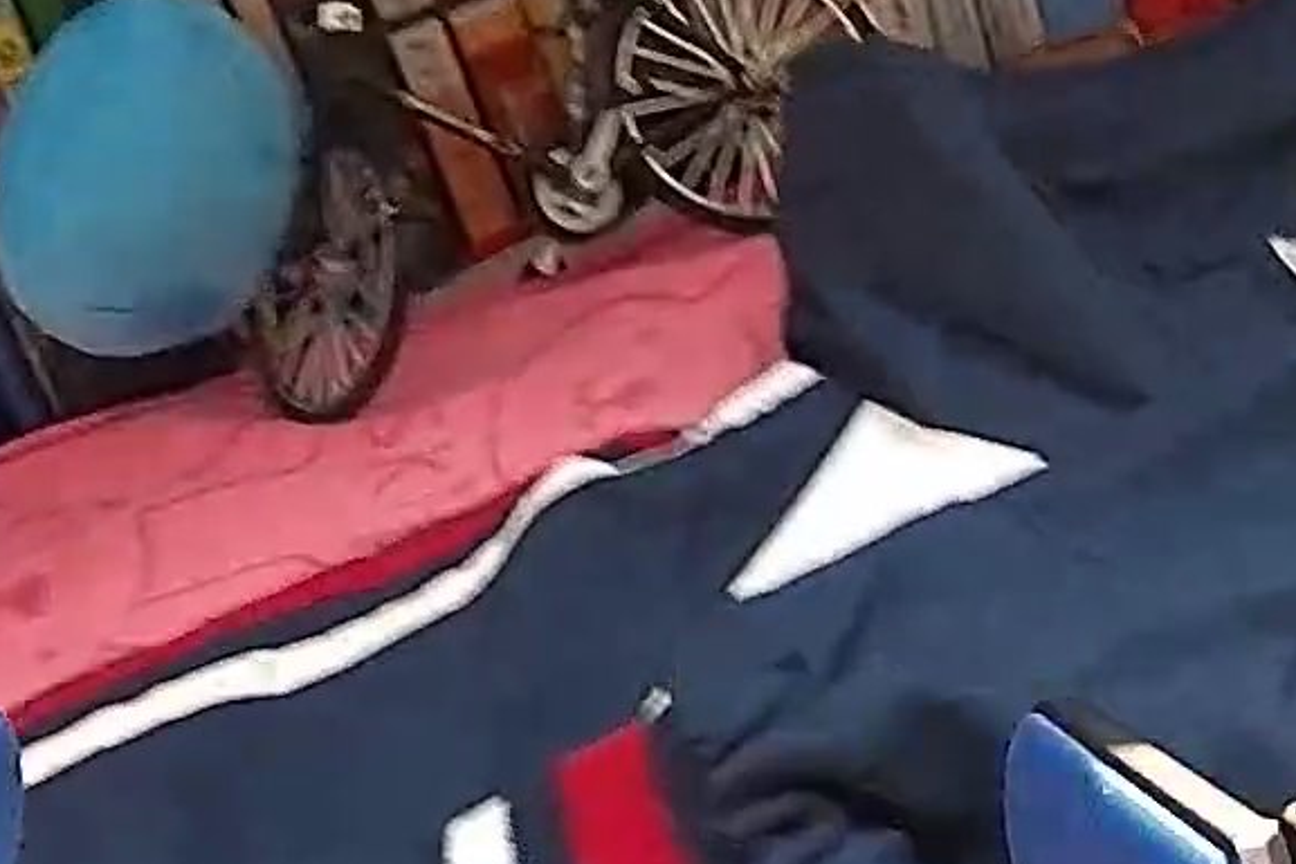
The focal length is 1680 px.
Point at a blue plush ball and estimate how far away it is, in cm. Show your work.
Position in the image: (147, 151)
Opposite edges: (95, 353), (192, 0)
Size in the image = sqrt((192 - 95)**2 + (353 - 0)**2) = 366 px
Actual size ~ 7.5 cm
Depth = focal length * actual size / size in the image = 1680 * 7.5 / 366 = 34.4 cm
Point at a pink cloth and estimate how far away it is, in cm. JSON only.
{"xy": [84, 546], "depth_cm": 34.3}
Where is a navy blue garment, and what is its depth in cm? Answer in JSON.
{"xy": [1045, 252], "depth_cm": 25.0}
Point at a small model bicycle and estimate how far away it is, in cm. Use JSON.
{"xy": [697, 28], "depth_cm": 37.2}
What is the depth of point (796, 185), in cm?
28.8
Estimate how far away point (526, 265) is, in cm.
38.0
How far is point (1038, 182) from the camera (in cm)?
29.3
